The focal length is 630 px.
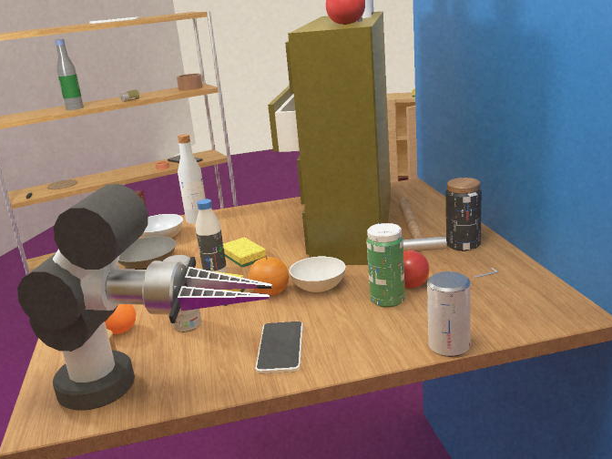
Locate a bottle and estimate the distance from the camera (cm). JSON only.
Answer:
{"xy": [189, 179], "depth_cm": 162.0}

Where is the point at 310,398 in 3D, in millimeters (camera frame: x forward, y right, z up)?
(952, 6, -257)

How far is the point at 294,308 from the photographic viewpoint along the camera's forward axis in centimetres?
118.6

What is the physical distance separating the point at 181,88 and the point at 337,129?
1.28m

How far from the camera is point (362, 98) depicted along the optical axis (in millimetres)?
1201

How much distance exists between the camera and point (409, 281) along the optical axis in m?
1.19

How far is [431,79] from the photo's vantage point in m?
1.65

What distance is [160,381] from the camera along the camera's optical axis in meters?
1.00

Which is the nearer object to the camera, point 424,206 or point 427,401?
point 424,206

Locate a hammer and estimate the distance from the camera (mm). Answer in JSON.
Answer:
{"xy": [416, 233], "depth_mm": 1401}

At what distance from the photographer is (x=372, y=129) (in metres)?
1.22

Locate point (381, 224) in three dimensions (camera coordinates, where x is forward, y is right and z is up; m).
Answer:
(1.148, 0.138, 0.009)

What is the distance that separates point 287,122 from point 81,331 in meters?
0.59

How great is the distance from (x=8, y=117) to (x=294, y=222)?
1182mm

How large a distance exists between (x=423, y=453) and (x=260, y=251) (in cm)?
102.3

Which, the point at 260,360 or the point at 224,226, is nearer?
the point at 260,360

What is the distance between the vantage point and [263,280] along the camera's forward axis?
3.940ft

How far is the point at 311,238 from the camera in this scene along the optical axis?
1330 millimetres

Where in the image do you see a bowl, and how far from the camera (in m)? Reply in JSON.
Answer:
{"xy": [317, 272], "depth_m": 1.293}

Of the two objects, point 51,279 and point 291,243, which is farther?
point 291,243
